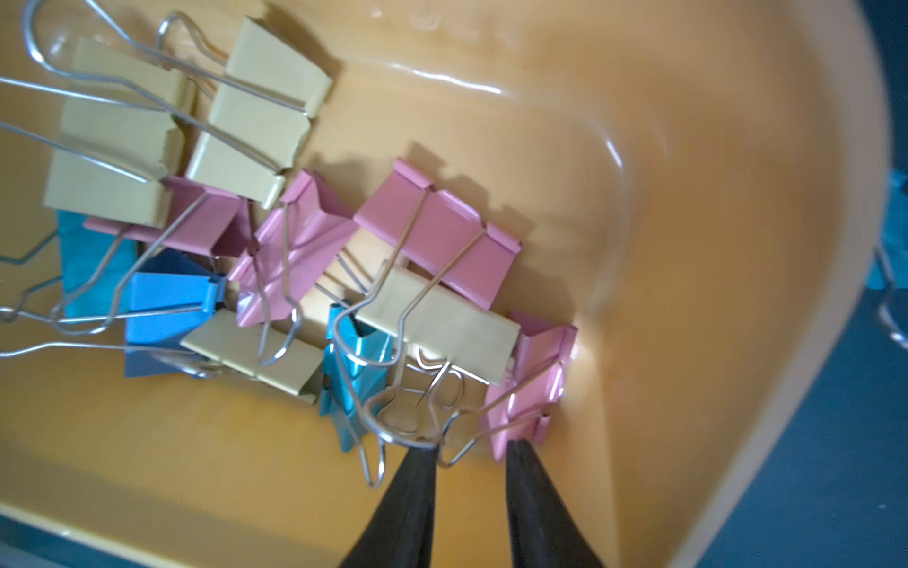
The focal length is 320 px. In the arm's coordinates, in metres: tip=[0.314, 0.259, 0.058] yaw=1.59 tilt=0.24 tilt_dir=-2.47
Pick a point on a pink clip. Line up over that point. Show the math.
Pink clip: pixel (530, 373)
Where the gripper would land: (479, 377)
Error right in the image ≈ 0.020 m
Error up in the image ≈ 0.012 m
Image right, in the arm's axes = (cos(yaw), sin(yaw)) = (cos(1.59), sin(1.59)) = (-0.019, 1.000)
Image up, in the arm's axes = (-sin(yaw), cos(yaw)) = (-1.000, -0.019)
Move = error right * image right + error up * image up = 0.020 * (-0.019, 1.000) + 0.012 * (-1.000, -0.019) = (-0.012, 0.020) m
Goal = tip + move = (0.314, 0.259) + (-0.012, 0.020) = (0.302, 0.279) m
Length of the move = sqrt((-0.012)^2 + 0.020^2) = 0.023 m
Lined up to begin with (within 0.02 m)? 0.023 >= 0.02, so no
